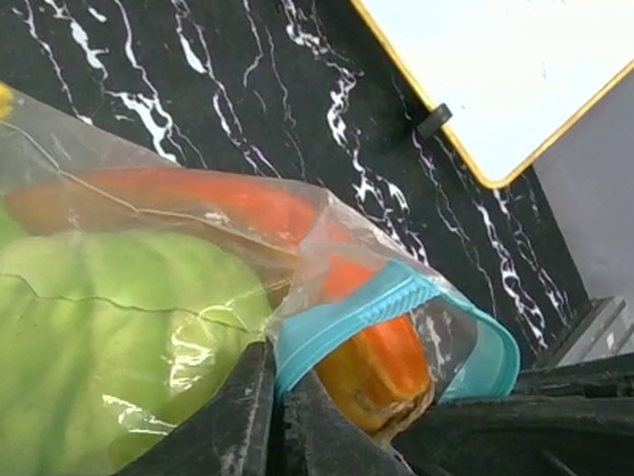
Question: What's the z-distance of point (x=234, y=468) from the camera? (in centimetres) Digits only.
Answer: 8.2

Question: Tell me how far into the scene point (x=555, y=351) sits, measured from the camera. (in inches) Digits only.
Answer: 26.0

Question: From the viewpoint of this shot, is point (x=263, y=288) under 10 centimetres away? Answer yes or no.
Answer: No

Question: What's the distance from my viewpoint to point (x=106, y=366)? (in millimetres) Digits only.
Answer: 152

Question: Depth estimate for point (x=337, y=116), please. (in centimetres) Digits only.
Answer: 51.6

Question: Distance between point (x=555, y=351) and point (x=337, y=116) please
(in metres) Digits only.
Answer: 0.325

